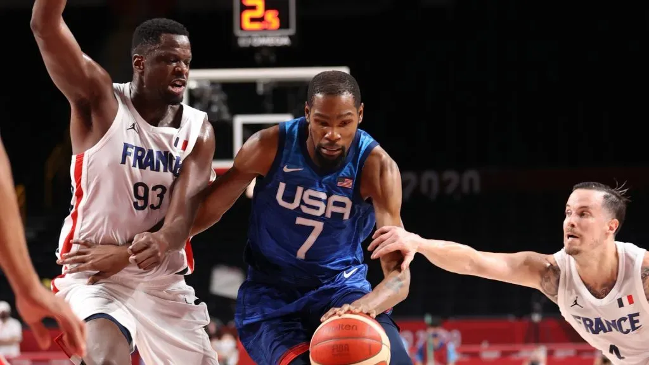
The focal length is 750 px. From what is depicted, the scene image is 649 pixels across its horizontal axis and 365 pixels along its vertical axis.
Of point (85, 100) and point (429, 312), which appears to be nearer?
point (85, 100)

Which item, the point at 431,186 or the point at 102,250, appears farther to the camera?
the point at 431,186

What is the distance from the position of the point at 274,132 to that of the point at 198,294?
453 inches

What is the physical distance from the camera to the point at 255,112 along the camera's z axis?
28.8 ft

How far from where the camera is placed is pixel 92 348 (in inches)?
127

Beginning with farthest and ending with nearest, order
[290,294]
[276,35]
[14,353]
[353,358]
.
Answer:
[14,353], [276,35], [290,294], [353,358]

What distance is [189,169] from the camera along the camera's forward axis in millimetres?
3826

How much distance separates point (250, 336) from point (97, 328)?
0.91 meters

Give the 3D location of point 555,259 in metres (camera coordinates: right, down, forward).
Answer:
(1.38, 0.46, 4.49)

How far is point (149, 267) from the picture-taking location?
3686 millimetres

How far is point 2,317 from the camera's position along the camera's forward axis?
10406 millimetres

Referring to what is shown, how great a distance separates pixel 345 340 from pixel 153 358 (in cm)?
106

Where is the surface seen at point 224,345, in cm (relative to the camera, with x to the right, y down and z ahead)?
(-137, 222, 1026)

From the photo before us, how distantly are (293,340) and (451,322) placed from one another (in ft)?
27.9

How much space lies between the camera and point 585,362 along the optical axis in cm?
1026

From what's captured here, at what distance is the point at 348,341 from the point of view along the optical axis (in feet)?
10.8

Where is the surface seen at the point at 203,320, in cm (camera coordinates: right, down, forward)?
(-64, 73, 398)

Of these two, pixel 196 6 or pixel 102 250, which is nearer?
pixel 102 250

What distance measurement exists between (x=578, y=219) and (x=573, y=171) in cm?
1287

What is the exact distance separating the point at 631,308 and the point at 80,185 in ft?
10.00

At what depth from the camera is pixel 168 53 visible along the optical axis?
3.74 metres

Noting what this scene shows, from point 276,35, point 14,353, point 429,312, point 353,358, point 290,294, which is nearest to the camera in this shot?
point 353,358

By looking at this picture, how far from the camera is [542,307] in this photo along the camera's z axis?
1432 centimetres
